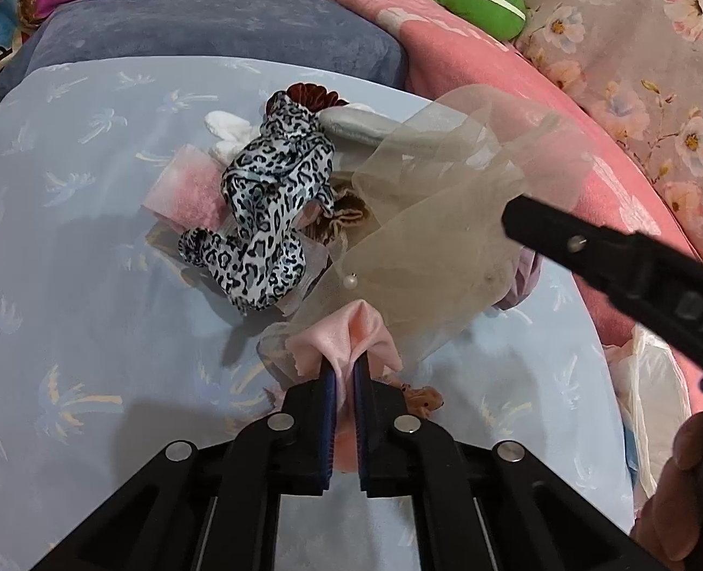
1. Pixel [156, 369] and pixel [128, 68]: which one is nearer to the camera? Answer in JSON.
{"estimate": "pixel [156, 369]"}
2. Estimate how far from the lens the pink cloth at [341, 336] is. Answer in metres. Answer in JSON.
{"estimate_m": 0.115}
